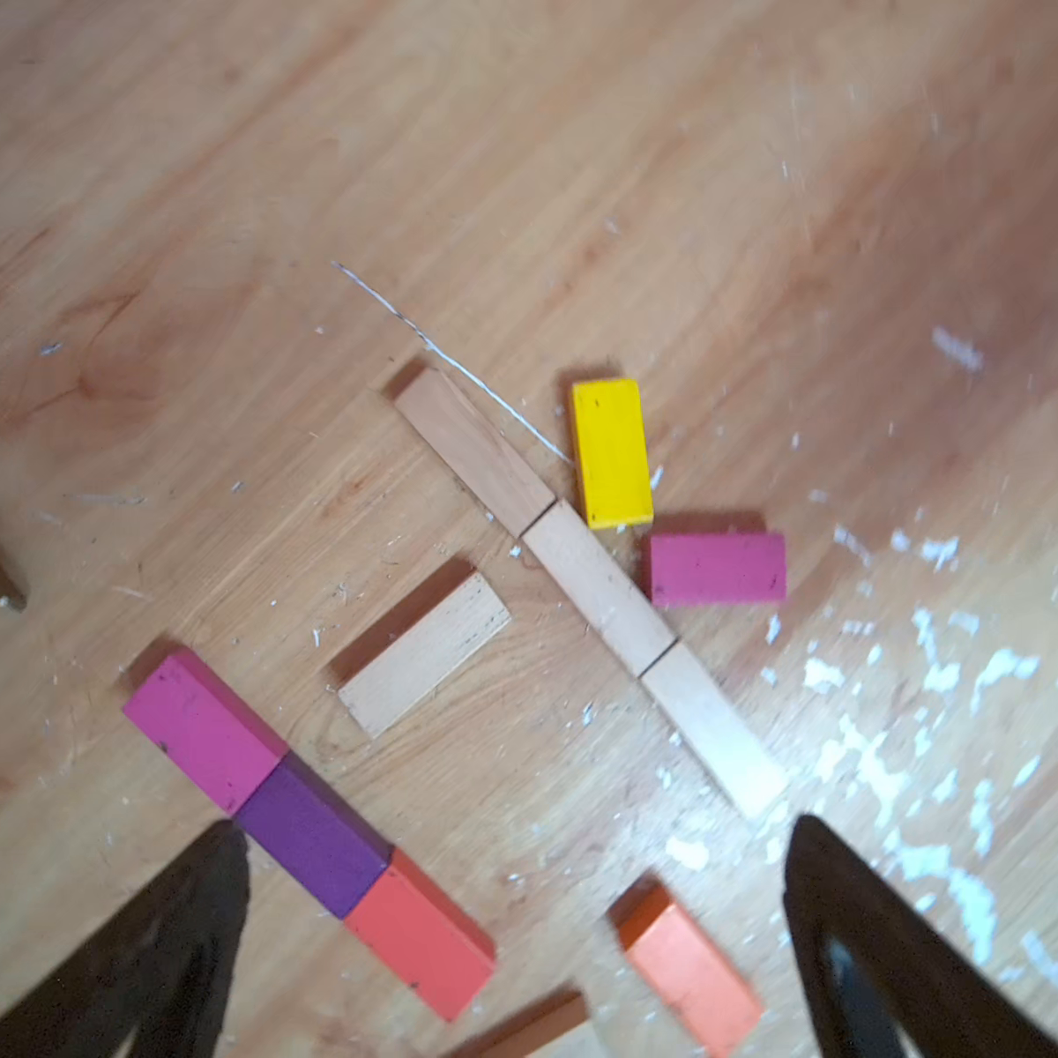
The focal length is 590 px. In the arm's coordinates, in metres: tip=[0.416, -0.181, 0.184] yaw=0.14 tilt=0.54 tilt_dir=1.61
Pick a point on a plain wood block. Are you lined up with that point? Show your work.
Plain wood block: at (463, 622)
Where the gripper would land: (494, 661)
Error right in the image ≈ -0.014 m
Error up in the image ≈ 0.017 m
Image right, in the arm's axes = (cos(yaw), sin(yaw)) = (cos(0.14), sin(0.14)) = (0.990, 0.140)
Image up, in the arm's axes = (-sin(yaw), cos(yaw)) = (-0.140, 0.990)
Move = error right · image right + error up · image up = -0.014 · (0.990, 0.140) + 0.017 · (-0.140, 0.990) = (-0.016, 0.015) m
Target = tip + move = (0.416, -0.181) + (-0.016, 0.015) = (0.400, -0.166) m
Distance to move = √((-0.016)² + 0.015²) = 0.022 m
Lined up (within 0.02 m)? 0.022 ≥ 0.02, so no
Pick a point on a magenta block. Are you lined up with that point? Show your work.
Magenta block: at (186, 711)
Where the gripper would land: (494, 661)
Error right in the image ≈ -0.124 m
Error up in the image ≈ -0.015 m
Image right, in the arm's axes = (cos(yaw), sin(yaw)) = (cos(0.14), sin(0.14)) = (0.990, 0.140)
Image up, in the arm's axes = (-sin(yaw), cos(yaw)) = (-0.140, 0.990)
Move = error right · image right + error up · image up = -0.124 · (0.990, 0.140) + (-0.015) · (-0.140, 0.990) = (-0.121, -0.032) m
Target = tip + move = (0.416, -0.181) + (-0.121, -0.032) = (0.295, -0.213) m
Distance to move = √((-0.121)² + (-0.032)²) = 0.125 m
Lined up (within 0.02 m)? 0.125 ≥ 0.02, so no
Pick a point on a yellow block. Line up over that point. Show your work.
Yellow block: at (604, 402)
Where the gripper would land: (494, 661)
Error right in the image ≈ 0.047 m
Error up in the image ≈ 0.104 m
Image right, in the arm's axes = (cos(yaw), sin(yaw)) = (cos(0.14), sin(0.14)) = (0.990, 0.140)
Image up, in the arm's axes = (-sin(yaw), cos(yaw)) = (-0.140, 0.990)
Move = error right · image right + error up · image up = 0.047 · (0.990, 0.140) + 0.104 · (-0.140, 0.990) = (0.032, 0.110) m
Target = tip + move = (0.416, -0.181) + (0.032, 0.110) = (0.448, -0.071) m
Distance to move = √(0.032² + 0.110²) = 0.115 m
Already lined up (within 0.02 m)? 0.115 ≥ 0.02, so no
